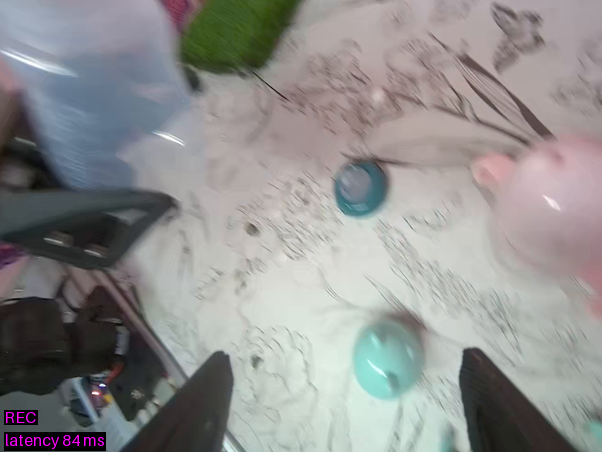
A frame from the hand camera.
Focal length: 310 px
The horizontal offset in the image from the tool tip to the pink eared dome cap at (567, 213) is four inches to the right.
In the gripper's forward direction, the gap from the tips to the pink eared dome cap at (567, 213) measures three inches.
